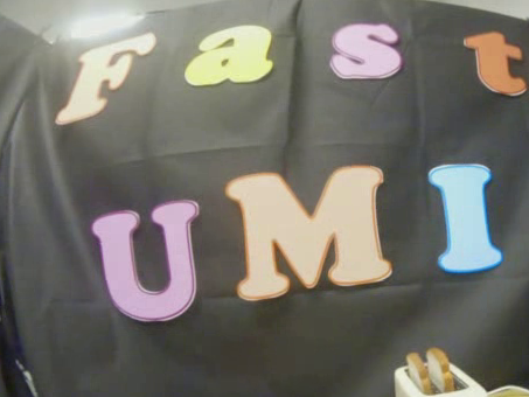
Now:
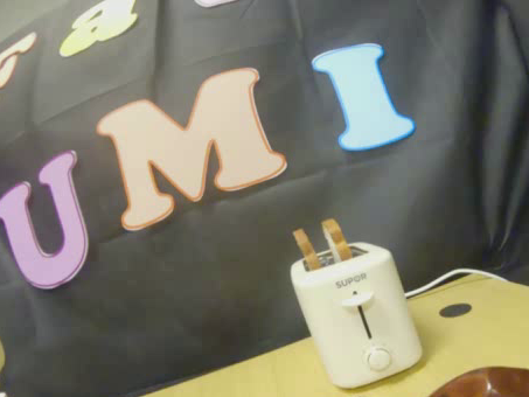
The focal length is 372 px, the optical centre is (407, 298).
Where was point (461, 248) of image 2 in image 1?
[514, 367]
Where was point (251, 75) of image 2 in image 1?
[376, 176]
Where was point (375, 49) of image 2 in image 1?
[484, 172]
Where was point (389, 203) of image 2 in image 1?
[468, 324]
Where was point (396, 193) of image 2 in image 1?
[476, 316]
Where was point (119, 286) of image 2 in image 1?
[214, 337]
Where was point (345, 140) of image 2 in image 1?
[443, 261]
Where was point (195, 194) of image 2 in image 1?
[310, 282]
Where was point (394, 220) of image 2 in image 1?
[469, 339]
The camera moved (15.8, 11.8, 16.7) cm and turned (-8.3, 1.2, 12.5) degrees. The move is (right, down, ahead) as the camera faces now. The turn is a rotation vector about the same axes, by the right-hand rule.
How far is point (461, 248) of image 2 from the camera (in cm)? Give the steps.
Match in image 1: (514, 367)
Lens distortion: too large to triangulate
Estimated depth ≈ 76.6 cm
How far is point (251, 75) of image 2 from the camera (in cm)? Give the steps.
Match in image 1: (376, 176)
Lens distortion: too large to triangulate
Estimated depth ≈ 59.8 cm
